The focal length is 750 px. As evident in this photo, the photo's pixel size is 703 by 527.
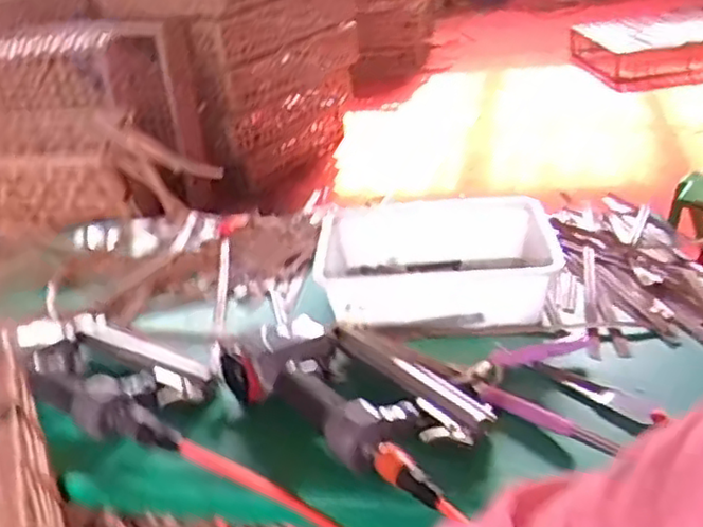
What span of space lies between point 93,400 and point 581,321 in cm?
52.3

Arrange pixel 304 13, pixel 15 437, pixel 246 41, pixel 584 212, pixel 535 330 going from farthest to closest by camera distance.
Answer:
1. pixel 304 13
2. pixel 246 41
3. pixel 584 212
4. pixel 535 330
5. pixel 15 437

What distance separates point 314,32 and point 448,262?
1.958m

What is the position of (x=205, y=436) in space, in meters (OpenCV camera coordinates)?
(-0.139, 0.165, 0.708)

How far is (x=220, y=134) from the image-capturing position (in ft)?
8.555

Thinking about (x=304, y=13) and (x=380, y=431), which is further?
(x=304, y=13)

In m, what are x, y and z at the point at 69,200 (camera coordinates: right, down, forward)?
(-0.521, -0.116, 1.353)

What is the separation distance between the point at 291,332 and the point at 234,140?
1.961 metres

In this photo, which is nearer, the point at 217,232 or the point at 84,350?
the point at 84,350

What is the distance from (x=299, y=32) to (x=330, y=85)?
10.59 inches

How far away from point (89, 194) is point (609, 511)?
122.3cm

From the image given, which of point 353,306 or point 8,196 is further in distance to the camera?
point 8,196

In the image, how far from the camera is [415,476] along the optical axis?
0.607 m

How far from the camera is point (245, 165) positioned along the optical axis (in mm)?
2748

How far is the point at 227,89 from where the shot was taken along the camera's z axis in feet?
8.080

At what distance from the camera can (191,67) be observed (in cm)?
234.2

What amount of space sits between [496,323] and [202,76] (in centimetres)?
179.4

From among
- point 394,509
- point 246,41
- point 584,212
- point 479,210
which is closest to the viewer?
point 394,509

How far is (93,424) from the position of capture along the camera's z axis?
725 millimetres

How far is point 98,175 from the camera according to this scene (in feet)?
4.247

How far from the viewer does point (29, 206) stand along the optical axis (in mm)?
1393

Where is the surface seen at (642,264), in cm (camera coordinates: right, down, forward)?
(34.7, 0.1, 91.8)

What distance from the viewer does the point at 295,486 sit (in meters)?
0.652
